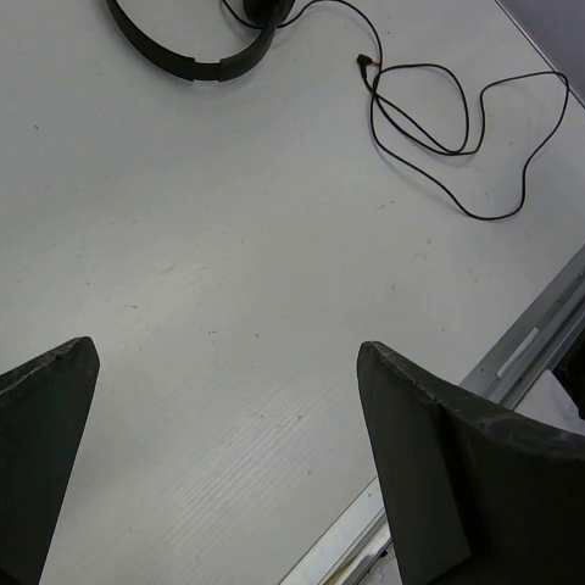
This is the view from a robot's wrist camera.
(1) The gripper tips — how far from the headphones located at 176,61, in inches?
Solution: 12.1 in
